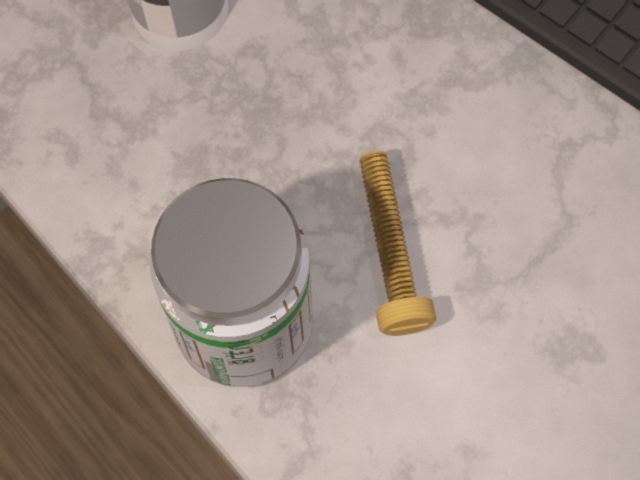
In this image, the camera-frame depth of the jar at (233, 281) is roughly 570 millimeters.
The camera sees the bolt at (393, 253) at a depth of 672 millimeters.
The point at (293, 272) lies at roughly 572 millimeters from the camera.
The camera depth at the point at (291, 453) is 658 millimeters.
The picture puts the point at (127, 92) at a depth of 734 millimeters.
